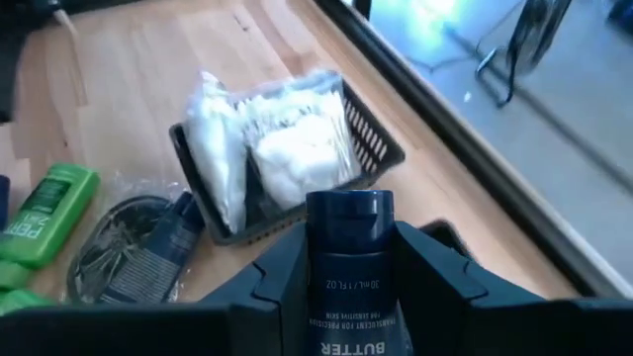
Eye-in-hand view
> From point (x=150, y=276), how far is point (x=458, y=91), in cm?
About 165.7 cm
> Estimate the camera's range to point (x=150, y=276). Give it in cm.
About 21.9 cm
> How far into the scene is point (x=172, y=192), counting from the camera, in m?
About 0.278 m
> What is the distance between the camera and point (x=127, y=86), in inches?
About 13.7 in
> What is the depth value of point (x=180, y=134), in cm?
About 25.0 cm
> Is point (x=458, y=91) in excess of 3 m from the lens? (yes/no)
No
